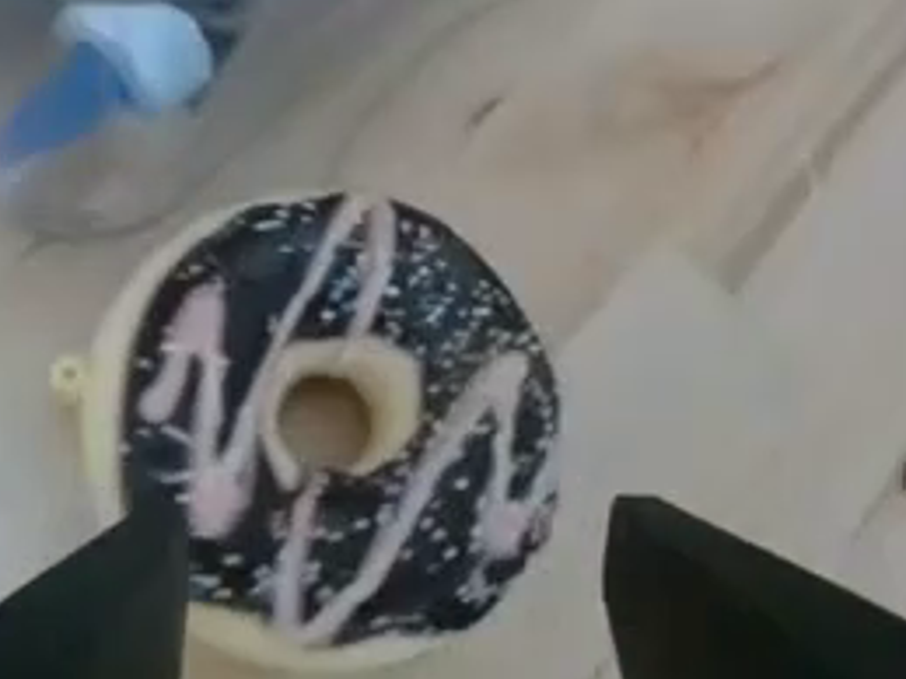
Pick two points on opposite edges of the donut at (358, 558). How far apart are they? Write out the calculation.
Real size ≈ 7.9 cm
Edges: (177, 241), (477, 619)
Apparent size = √((477 − 177)² + (619 − 241)²) = 483 px
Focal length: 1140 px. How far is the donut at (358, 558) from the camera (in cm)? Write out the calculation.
Distance from the camera = focal length × real size ÷ apparent size = 1140 × 7.9 ÷ 483 = 18.6 cm
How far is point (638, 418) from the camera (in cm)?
23.0
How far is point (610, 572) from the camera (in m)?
0.106
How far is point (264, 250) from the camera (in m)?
0.189
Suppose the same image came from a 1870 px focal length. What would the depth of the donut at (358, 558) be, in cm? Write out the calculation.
Distance from the camera = focal length × real size ÷ apparent size = 1870 × 7.9 ÷ 483 = 30.6 cm
